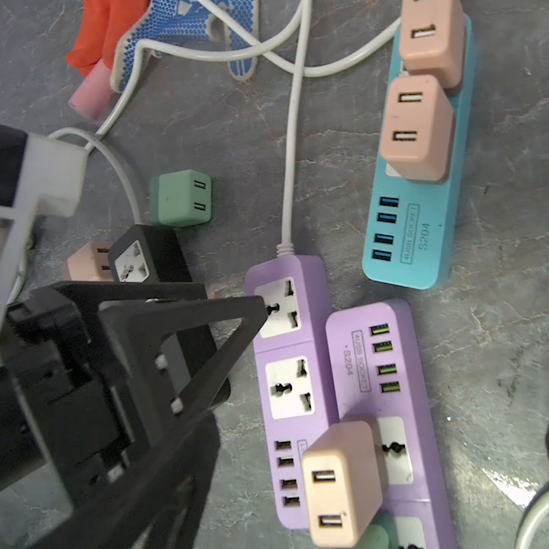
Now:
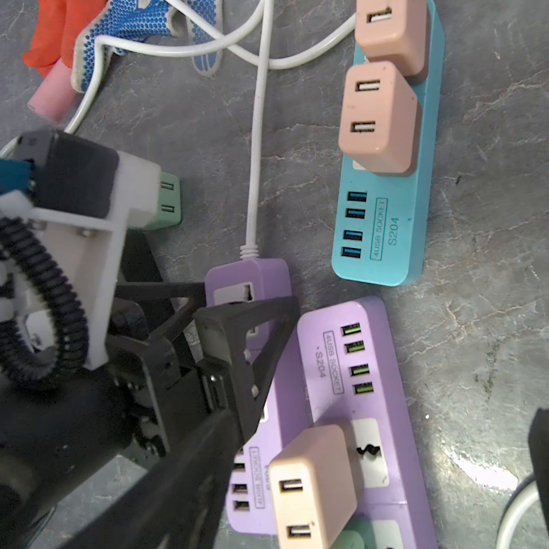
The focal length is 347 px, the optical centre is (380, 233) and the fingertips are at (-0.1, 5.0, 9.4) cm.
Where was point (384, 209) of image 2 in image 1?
[415, 215]
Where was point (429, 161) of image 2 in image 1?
[458, 170]
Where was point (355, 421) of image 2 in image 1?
[381, 419]
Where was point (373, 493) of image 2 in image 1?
[397, 490]
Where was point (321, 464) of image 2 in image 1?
[352, 457]
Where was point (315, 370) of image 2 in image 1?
[342, 368]
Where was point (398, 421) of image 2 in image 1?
[422, 421]
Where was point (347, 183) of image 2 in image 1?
[380, 188]
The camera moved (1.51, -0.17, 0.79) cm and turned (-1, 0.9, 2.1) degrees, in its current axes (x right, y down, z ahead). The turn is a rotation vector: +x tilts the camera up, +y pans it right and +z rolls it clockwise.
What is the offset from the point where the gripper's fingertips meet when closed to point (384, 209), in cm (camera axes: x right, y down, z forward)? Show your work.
In image 1: (415, 215)
Lens distortion: small
Without the rotation = (415, 215) rotated by (1, -0.9, -2.1) degrees = (409, 208)
Disparity in x = 409 - 384 = 25 px
Pixels from centre = 409 - 380 = 29 px
Depth = (focal length * move right - pixels from centre * move ahead) / disparity = (347 * 1.51 - 29 * 0.79) / 25 = (523.97 - 22.91) / 25 = 501.06 / 25 = 20.0 cm
Right of the camera = (x - centre x) * depth / focal length = (384 - 380) * 20.0 / 347 = 0.2 cm
Down from the camera = (y - centre y) * depth / focal length = (209 - 233) * 20.0 / 347 = -1.4 cm
From the fingertips = (right, down, depth) - fingertips = (0.2, -1.4, 20.0) - (-0.1, 5.0, 9.4) = (0.3, -6.4, 10.6) cm
Would the fingertips close on that exact spot? no
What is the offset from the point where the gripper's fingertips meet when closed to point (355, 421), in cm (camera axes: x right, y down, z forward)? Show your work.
In image 1: (381, 419)
Lens distortion: small
Without the rotation = (381, 419) rotated by (1, -0.9, -2.1) degrees = (382, 411)
Disparity in x = 382 - 355 = 27 px
Pixels from centre = 382 - 380 = 2 px
Depth = (focal length * move right - pixels from centre * move ahead) / disparity = (347 * 1.51 - 2 * 0.79) / 27 = (523.97 - 1.58) / 27 = 522.39 / 27 = 19.3 cm
Right of the camera ~ -1.4 cm
Down from the camera ~ 9.9 cm
From the fingertips = (right, down, depth) - fingertips = (-1.4, 9.9, 19.3) - (-0.1, 5.0, 9.4) = (-1.3, 4.9, 9.9) cm
Would the fingertips close on that exact spot? no
